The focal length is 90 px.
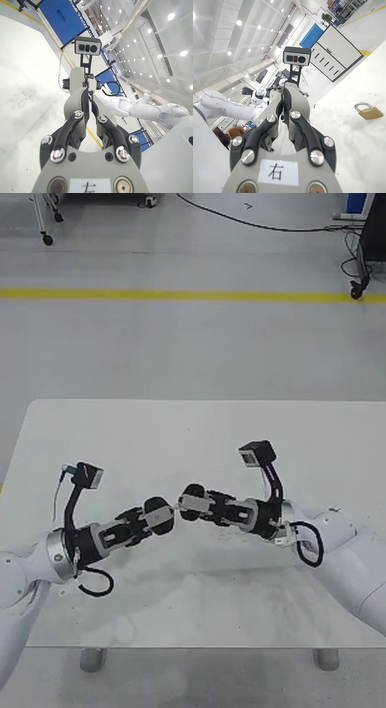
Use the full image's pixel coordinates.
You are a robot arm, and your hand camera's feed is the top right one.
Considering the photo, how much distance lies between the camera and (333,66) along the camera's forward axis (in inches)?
75.79

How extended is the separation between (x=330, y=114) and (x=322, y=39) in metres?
1.807

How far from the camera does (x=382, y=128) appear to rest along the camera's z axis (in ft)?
0.721

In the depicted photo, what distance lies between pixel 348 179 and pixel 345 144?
8.5 centimetres

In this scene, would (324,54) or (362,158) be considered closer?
(362,158)

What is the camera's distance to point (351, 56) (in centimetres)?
179.2

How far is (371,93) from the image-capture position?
30.6 centimetres

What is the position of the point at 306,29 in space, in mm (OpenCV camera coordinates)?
(1024, -3887, 5306)

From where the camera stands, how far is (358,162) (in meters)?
0.219

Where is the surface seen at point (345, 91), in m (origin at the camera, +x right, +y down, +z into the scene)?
(0.247, -0.024, 0.428)

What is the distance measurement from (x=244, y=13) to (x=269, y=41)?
2753mm

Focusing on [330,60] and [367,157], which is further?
[330,60]

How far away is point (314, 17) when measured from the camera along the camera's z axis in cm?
500.5

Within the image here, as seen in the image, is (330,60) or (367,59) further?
(330,60)

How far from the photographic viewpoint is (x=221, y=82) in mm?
3915

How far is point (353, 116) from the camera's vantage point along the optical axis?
31.0 centimetres

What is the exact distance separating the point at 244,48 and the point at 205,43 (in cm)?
186.7
